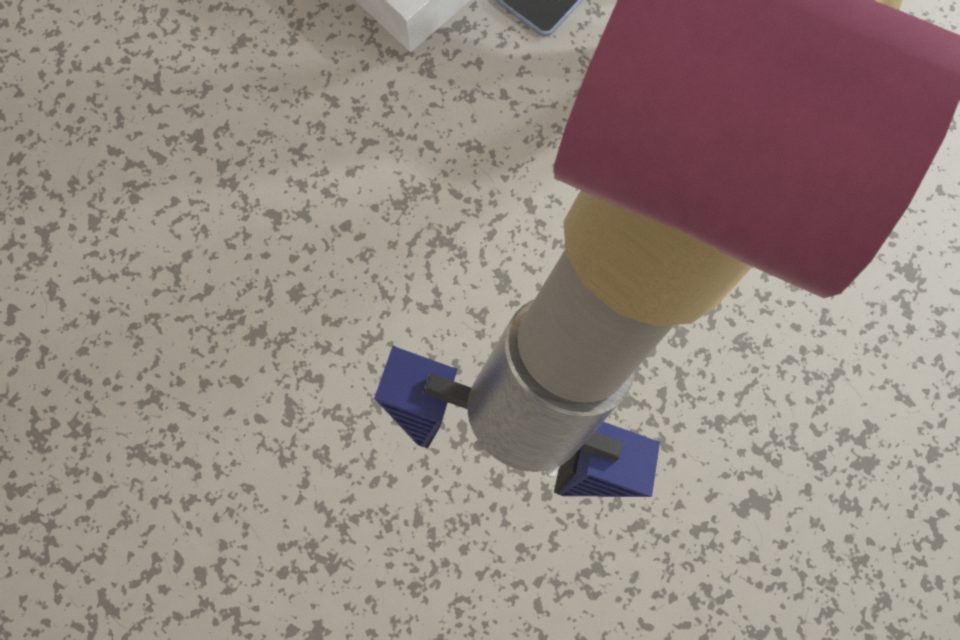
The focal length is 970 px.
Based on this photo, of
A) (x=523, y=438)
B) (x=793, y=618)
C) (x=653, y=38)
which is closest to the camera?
(x=653, y=38)

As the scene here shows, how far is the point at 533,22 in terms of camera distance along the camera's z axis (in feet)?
3.109

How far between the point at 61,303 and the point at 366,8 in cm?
40.2

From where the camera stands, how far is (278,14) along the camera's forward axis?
0.958 metres

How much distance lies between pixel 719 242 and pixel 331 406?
0.638 m

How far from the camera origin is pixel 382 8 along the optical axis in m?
0.918

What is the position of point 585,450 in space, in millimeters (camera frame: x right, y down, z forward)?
(48, 60, 443)

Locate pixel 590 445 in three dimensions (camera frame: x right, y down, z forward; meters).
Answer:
(0.050, 0.057, 0.440)

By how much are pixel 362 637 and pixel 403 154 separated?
438 millimetres

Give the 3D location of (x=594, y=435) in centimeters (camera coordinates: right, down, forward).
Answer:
(5.2, 5.3, 44.4)

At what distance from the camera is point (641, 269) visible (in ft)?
0.966

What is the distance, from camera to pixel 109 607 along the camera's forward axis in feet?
2.700

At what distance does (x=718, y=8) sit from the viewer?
0.780 feet

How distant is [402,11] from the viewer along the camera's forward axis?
2.933 ft

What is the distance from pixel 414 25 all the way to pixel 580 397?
62.8 centimetres

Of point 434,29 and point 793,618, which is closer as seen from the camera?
point 793,618

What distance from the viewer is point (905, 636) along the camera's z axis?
819mm

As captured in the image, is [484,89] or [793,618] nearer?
[793,618]

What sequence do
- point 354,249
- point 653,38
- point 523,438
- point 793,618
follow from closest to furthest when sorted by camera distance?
point 653,38
point 523,438
point 793,618
point 354,249

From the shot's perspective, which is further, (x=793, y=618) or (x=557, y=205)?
(x=557, y=205)

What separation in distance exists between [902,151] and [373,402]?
2.208 ft

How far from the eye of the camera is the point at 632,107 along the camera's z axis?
244 millimetres

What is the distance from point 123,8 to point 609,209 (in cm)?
82.0
